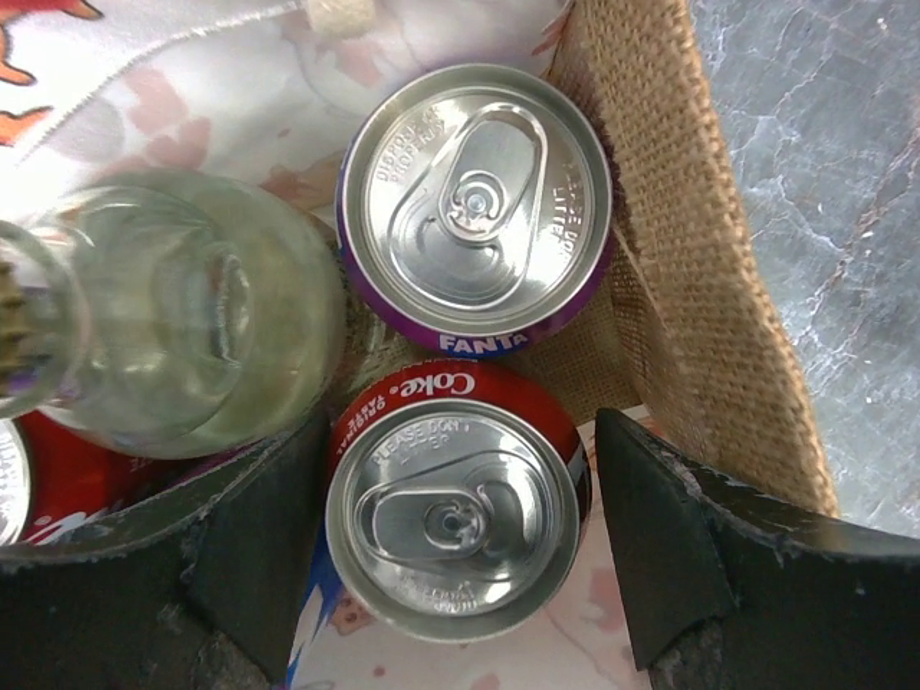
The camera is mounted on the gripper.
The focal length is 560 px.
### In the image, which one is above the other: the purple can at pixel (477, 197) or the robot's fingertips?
the purple can at pixel (477, 197)

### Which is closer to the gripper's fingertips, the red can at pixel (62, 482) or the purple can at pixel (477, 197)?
the purple can

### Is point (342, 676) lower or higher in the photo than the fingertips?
lower

